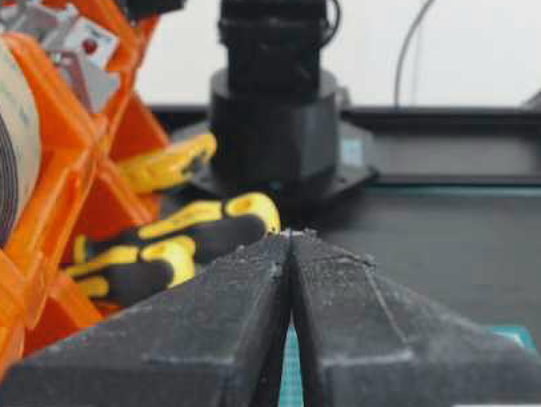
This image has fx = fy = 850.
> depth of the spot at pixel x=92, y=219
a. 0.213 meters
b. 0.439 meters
b
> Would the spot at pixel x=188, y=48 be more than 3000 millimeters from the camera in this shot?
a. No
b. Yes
a
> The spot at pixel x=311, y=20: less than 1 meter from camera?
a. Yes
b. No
a
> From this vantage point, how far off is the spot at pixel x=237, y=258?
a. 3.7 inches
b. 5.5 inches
b
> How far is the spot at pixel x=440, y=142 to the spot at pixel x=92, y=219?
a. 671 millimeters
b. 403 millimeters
a
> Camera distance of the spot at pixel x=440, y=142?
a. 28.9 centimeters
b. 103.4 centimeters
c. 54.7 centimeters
b
